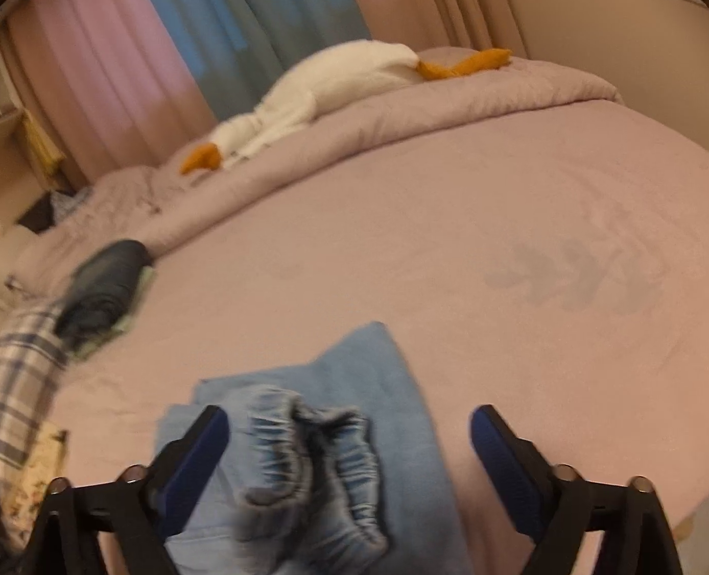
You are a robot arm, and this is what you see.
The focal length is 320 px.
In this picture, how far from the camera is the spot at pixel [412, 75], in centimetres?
61.0cm

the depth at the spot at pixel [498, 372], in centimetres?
18.5cm

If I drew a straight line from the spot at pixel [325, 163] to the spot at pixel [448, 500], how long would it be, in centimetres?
54.6cm

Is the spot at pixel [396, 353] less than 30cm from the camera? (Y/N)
Y

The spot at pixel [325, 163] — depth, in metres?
0.547m

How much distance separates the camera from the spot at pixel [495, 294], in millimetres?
231mm

